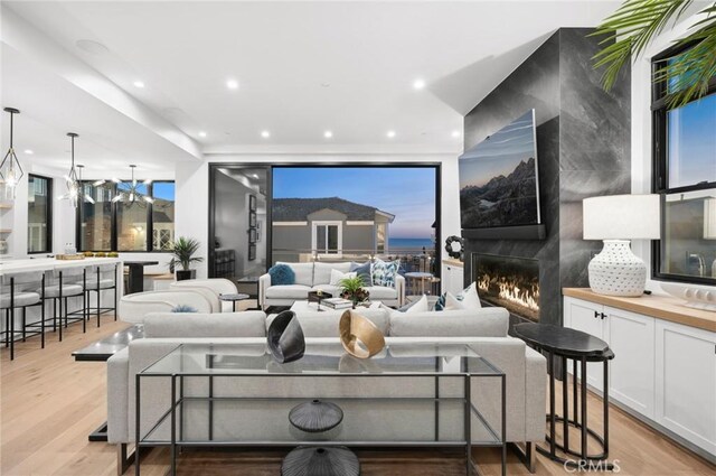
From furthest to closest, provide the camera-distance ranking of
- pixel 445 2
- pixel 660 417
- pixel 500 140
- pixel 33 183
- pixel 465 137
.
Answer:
pixel 33 183 → pixel 465 137 → pixel 500 140 → pixel 445 2 → pixel 660 417

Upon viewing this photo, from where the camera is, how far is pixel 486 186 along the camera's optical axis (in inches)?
165

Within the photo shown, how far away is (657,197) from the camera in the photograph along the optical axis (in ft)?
8.25

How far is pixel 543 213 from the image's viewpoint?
3287 mm

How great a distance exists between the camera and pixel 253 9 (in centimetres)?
276

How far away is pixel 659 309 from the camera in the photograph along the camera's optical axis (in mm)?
2195

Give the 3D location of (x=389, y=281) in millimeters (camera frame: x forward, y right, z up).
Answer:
(5406, 473, -647)

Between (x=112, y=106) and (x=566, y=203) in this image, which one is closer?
(x=566, y=203)

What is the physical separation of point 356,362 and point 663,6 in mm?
1618

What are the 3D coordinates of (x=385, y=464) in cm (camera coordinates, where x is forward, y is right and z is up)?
(193, 15, -120)

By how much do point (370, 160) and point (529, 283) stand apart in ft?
13.0

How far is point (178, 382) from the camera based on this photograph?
1912 millimetres

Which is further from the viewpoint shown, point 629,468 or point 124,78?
point 124,78

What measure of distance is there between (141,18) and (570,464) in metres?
4.17

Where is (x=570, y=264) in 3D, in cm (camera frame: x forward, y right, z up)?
(308, 179, -23)

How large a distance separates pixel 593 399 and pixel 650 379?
61 centimetres

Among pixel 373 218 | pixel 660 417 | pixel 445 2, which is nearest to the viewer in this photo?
pixel 660 417

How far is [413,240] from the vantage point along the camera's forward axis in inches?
437

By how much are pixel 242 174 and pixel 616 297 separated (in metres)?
6.30

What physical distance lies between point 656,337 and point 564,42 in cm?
240

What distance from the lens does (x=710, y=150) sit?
8.46ft

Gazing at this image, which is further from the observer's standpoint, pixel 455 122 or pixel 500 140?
pixel 455 122

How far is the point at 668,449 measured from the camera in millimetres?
2105
